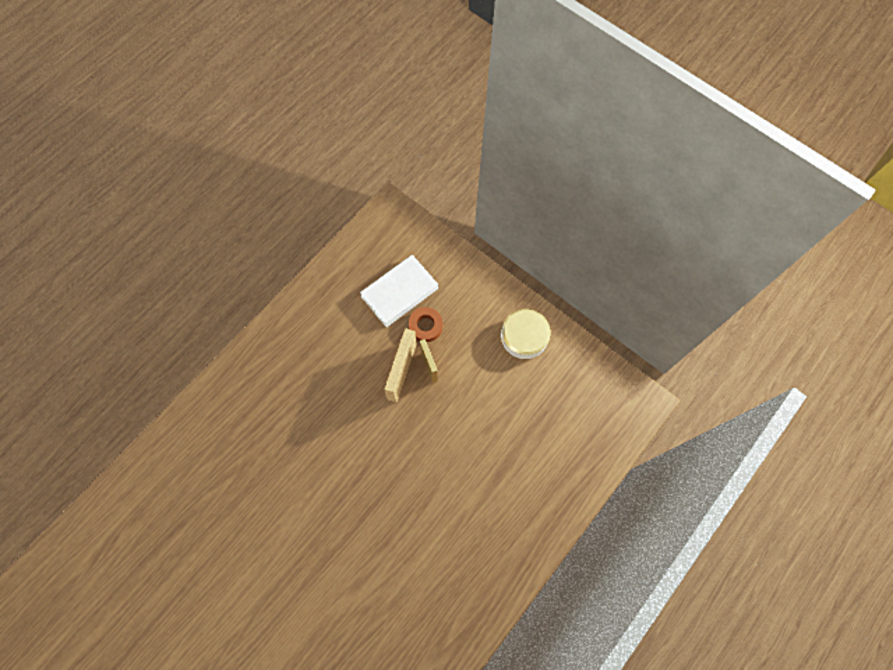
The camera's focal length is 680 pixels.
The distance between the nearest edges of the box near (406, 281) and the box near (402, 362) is 0.05 m.
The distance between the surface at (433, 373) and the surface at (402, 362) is 0.05 m.
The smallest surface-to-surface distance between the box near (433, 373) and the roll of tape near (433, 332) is 0.02 m.
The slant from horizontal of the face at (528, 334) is 0°.
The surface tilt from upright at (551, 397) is 90°.
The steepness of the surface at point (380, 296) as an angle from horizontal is 0°.
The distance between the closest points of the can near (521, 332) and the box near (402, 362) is 0.15 m.
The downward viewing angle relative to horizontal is 71°.
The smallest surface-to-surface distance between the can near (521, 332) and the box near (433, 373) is 0.13 m.
